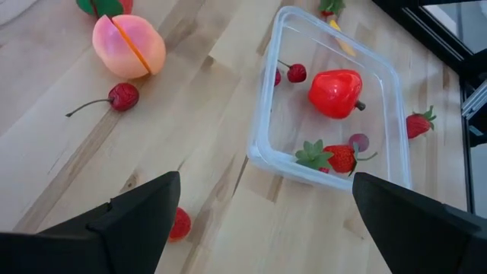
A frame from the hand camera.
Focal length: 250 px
end effector line-up move for the red fruit at x=335, y=93 ... Right 0.088 m, then up 0.010 m
forward gripper travel left to the cherry at x=296, y=72 ... 0.201 m
forward distance from the fingertips along the gripper's pointing direction to the red fruit at x=335, y=93 ... 0.176 m
the cherry at x=296, y=72 side relative to gripper (left/right) ... Right
Fingers up or down in cam image for the cherry at x=296, y=72 ... Up
